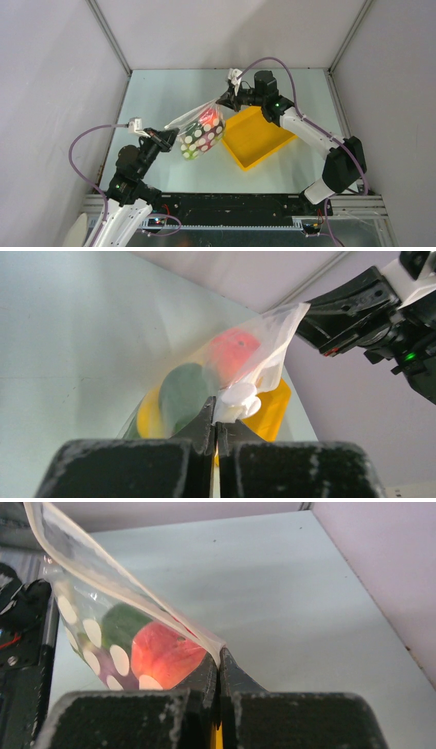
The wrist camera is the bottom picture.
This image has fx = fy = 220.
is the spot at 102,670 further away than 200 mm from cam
yes
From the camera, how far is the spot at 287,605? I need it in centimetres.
50.7 cm
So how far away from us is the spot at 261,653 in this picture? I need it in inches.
17.5 in
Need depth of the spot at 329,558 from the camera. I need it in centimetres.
59.3 cm
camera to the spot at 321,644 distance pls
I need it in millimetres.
462 mm
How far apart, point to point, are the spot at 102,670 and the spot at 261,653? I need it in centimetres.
29.6 cm
